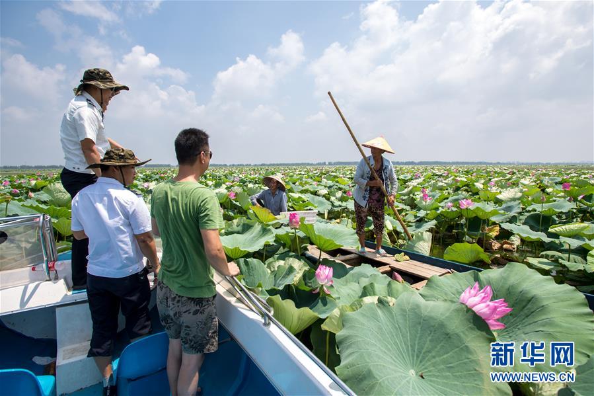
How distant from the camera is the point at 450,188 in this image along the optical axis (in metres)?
9.16

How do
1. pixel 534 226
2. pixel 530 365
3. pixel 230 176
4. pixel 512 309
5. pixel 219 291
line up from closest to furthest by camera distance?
pixel 530 365 → pixel 512 309 → pixel 219 291 → pixel 534 226 → pixel 230 176

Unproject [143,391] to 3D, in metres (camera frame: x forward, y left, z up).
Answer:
(1.67, 0.85, -1.07)

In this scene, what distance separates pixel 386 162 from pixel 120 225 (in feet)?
9.29

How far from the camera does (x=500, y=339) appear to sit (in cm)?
130

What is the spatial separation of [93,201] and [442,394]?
5.65 ft

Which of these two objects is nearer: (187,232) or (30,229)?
(187,232)

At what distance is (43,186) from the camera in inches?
332

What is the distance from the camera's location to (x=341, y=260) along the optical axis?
3318 mm

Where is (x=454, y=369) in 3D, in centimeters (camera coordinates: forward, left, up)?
(103, -53, -58)

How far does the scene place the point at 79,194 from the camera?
1.58m

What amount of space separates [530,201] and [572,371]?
188 inches

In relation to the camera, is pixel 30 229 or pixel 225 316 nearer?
pixel 225 316

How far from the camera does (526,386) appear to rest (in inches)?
46.2

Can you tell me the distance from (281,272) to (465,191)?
321 inches

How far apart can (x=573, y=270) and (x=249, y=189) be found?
538 cm

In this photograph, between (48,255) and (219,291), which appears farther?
(48,255)

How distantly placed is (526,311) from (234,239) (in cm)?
187

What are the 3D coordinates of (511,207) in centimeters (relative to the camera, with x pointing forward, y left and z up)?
(448, -315, -14)

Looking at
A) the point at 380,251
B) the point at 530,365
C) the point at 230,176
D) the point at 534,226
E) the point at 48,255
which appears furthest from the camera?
the point at 230,176

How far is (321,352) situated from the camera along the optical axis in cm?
149

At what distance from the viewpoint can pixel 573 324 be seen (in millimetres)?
1217

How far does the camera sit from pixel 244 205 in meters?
5.23
